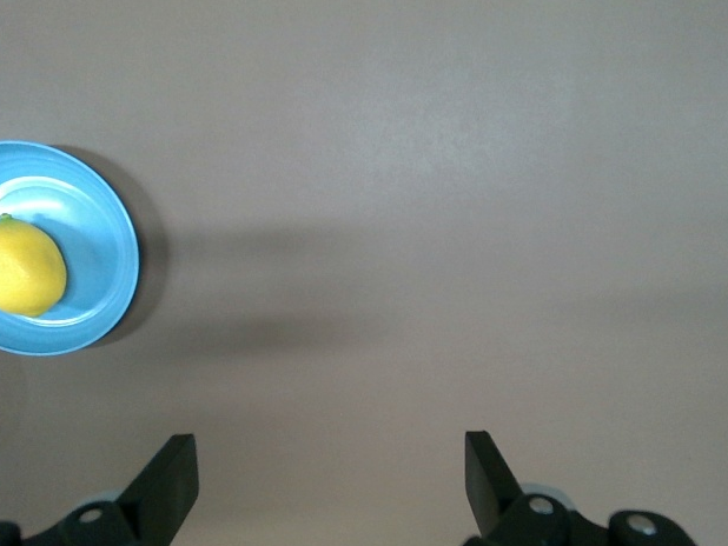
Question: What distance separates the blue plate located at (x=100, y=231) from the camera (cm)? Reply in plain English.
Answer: The z-distance from the camera to the blue plate located at (x=100, y=231) is 42.4 centimetres.

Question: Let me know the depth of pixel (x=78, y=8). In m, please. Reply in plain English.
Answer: Measured from the camera, pixel (x=78, y=8) is 0.396 metres away.

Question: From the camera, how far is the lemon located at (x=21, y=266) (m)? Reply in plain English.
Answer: The camera is separated from the lemon located at (x=21, y=266) by 0.378 metres.

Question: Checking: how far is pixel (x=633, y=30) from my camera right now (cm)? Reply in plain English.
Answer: Along the camera's viewing axis, pixel (x=633, y=30) is 41.9 centimetres out.

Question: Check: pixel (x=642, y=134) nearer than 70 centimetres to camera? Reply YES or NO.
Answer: YES

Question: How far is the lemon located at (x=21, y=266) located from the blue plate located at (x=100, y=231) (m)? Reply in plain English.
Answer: The lemon located at (x=21, y=266) and the blue plate located at (x=100, y=231) sit about 0.070 metres from each other.

